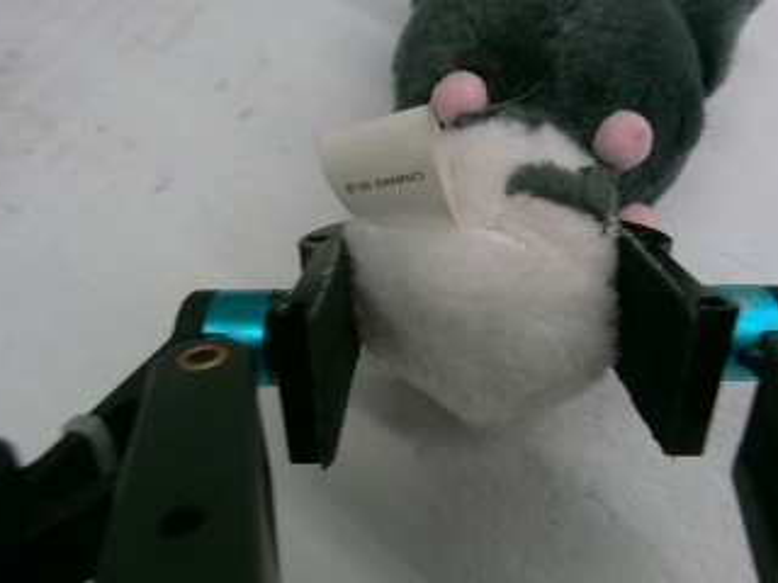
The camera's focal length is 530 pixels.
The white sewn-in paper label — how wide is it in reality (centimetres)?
Approximately 2.1 cm.
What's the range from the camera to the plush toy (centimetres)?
Approximately 10.0 cm.
